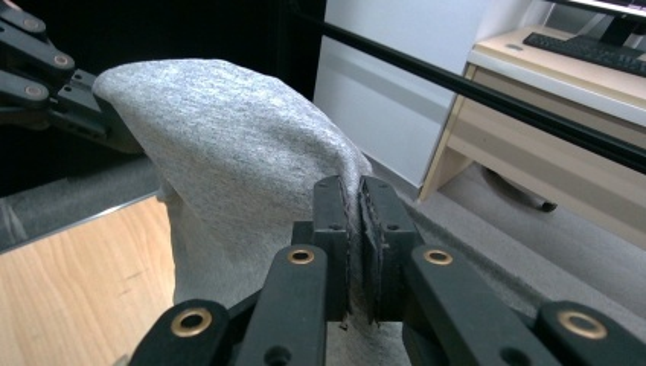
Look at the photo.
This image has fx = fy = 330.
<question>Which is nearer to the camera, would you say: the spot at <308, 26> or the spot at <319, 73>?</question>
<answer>the spot at <308, 26></answer>
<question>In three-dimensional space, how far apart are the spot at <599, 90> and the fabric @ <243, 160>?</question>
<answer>1201 millimetres</answer>
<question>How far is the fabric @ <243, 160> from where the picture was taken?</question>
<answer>111 millimetres</answer>
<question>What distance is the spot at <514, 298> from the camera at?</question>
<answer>1207 millimetres</answer>
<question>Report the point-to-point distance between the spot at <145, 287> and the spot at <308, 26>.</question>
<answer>1094 millimetres</answer>
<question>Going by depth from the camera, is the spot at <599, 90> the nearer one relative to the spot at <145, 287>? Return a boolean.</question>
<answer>false</answer>
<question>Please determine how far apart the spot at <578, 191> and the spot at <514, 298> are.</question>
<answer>436 millimetres</answer>
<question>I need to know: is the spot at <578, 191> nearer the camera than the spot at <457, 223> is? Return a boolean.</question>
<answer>true</answer>
